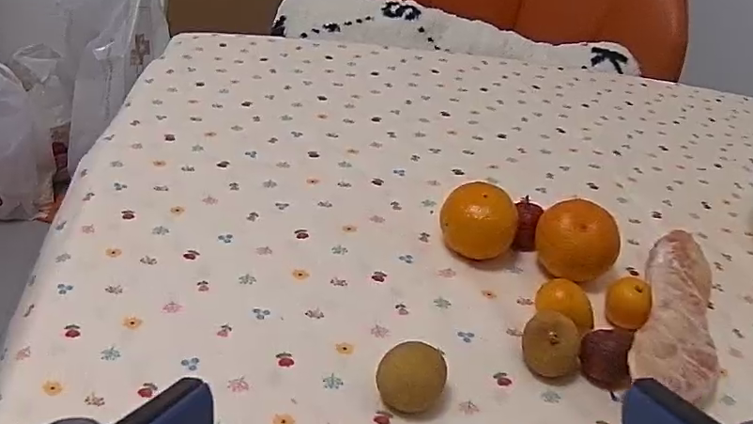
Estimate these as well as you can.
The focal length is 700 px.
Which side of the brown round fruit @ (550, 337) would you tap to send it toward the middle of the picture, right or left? Right
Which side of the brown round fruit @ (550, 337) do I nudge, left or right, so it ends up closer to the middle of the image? Right
